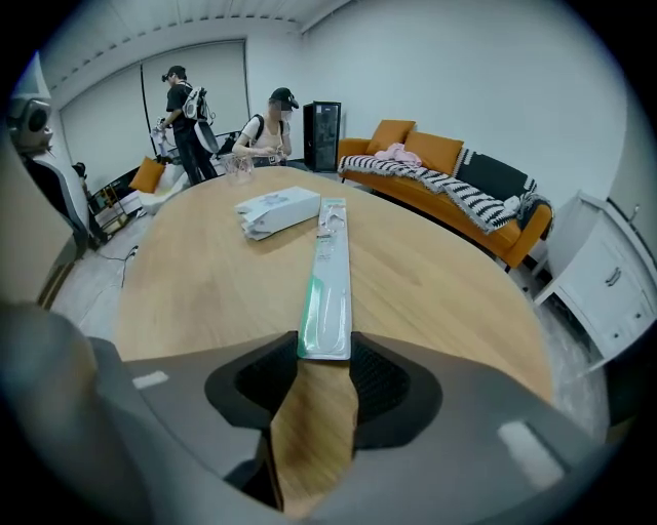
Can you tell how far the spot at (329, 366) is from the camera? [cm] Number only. 9.1
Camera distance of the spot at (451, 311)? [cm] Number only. 12.3
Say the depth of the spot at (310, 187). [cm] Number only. 36.3
